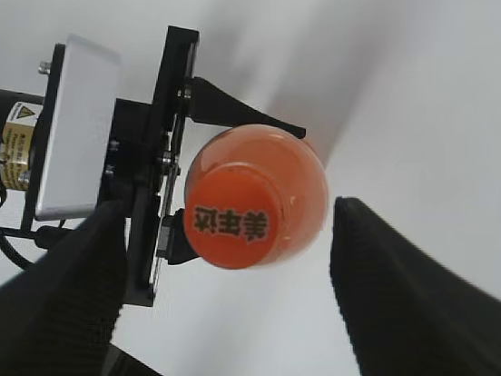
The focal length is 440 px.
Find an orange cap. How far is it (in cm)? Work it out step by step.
Position in the image: (233, 216)
Endpoints: (233, 163), (233, 268)
Span in the image = 268 - 163 = 105 px
True span: about 3.0 cm
Depth = focal length * true span / span in the image = 440 * 3.0 / 105 = 12.6 cm
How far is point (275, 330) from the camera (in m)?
0.362
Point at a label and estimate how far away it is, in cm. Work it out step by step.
Position in the image: (24, 116)
Endpoints: (10, 188), (25, 103)
Span in the image = sqrt((25 - 10)^2 + (188 - 103)^2) = 86 px
True span: about 4.7 cm
Depth = focal length * true span / span in the image = 440 * 4.7 / 86 = 24.0 cm
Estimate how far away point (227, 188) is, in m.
0.129
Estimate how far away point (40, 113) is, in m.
0.239
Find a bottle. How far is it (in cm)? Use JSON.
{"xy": [257, 194], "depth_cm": 12.8}
